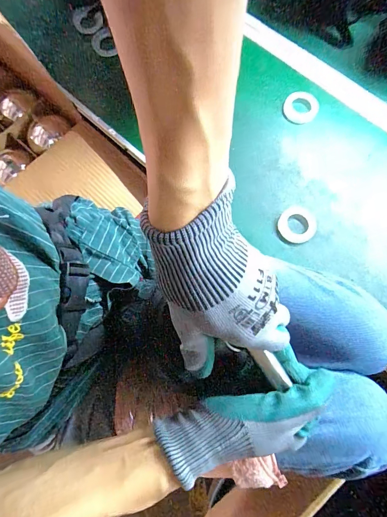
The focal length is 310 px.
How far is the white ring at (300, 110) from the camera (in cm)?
56.7
